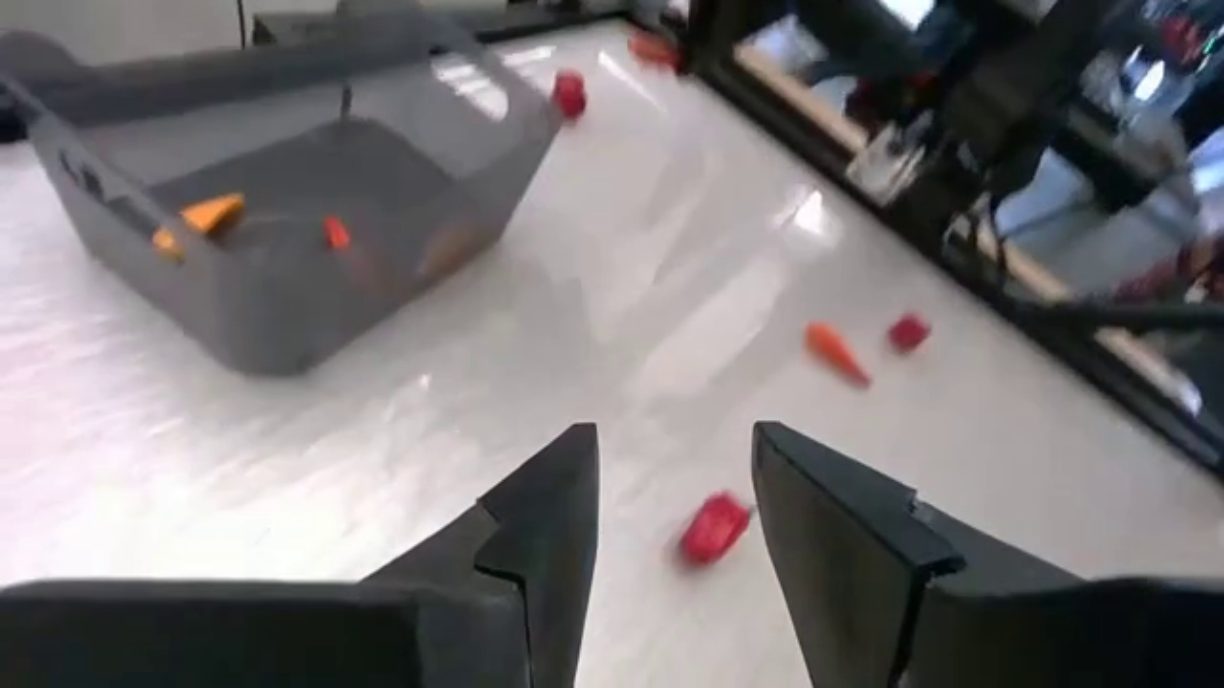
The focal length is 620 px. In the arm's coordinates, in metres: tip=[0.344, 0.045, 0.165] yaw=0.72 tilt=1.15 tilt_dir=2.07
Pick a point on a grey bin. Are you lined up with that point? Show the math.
Grey bin: at (329, 127)
Spot straight below the gripper: below the image
Error right in the image: about -0.128 m
Error up in the image: about 0.285 m
Image right, in the arm's axes = (cos(yaw), sin(yaw)) = (cos(0.72), sin(0.72)) = (0.752, 0.659)
Image up, in the arm's axes = (-sin(yaw), cos(yaw)) = (-0.659, 0.752)
Move = error right * image right + error up * image up = -0.128 * (0.752, 0.659) + 0.285 * (-0.659, 0.752) = (-0.284, 0.130) m
New position = tip + move = (0.344, 0.045) + (-0.284, 0.130) = (0.060, 0.175) m
Distance to move = sqrt((-0.284)^2 + 0.130^2) = 0.312 m
Lined up (within 0.02 m)? 0.312 >= 0.02, so no
